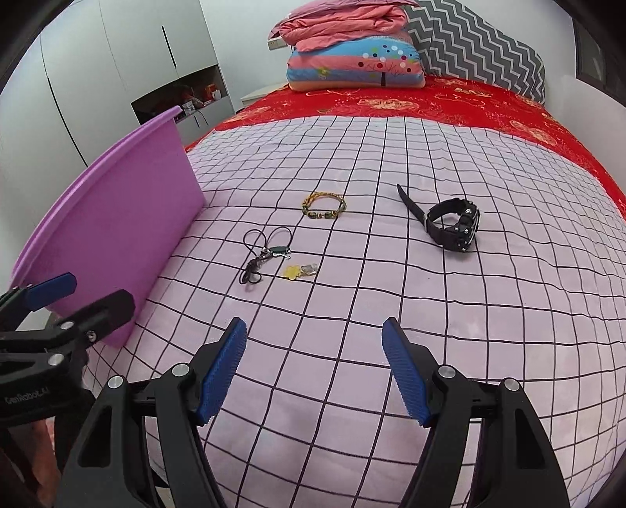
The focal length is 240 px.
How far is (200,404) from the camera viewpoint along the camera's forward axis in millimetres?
61

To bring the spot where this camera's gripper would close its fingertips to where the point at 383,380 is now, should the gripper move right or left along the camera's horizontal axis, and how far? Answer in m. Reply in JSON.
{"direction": "right", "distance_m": 0.057}

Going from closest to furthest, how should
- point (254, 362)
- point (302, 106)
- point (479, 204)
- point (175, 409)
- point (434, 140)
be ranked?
point (175, 409) < point (254, 362) < point (479, 204) < point (434, 140) < point (302, 106)

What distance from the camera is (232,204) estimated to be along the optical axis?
0.375 metres

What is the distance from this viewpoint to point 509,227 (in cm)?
25.0

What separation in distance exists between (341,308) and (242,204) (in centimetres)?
24.2

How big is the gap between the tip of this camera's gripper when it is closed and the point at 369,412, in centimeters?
9.9

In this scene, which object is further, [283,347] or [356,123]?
[356,123]

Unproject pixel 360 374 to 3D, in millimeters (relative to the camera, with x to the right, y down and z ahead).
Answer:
(39, 92, 187)

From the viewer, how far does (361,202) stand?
32.4cm

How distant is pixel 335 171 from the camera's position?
388 millimetres

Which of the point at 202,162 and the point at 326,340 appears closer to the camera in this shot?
the point at 326,340

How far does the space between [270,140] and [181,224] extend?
0.338 metres

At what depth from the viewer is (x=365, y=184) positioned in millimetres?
351

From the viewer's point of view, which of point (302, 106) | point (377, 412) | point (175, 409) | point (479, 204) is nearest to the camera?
point (175, 409)

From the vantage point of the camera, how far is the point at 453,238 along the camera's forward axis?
23.3 cm

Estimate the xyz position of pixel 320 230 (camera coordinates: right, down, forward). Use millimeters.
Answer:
(8, -46, 304)

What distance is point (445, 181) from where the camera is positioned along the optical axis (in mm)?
335

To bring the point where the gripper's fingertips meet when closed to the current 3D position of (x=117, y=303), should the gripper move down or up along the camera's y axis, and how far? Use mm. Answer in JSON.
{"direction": "up", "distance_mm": 17}

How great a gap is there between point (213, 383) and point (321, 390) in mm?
136

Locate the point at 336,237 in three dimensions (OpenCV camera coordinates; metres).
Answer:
(0.027, -0.036, 0.292)

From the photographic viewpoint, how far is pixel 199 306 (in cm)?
25.9

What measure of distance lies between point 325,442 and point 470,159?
513mm

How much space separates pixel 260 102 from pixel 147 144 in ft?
3.405

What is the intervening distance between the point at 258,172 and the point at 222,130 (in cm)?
50.4

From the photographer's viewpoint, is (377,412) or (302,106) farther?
(302,106)

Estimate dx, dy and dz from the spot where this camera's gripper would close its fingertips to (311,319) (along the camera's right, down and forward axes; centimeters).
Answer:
(-0.4, 1.5, 10.1)
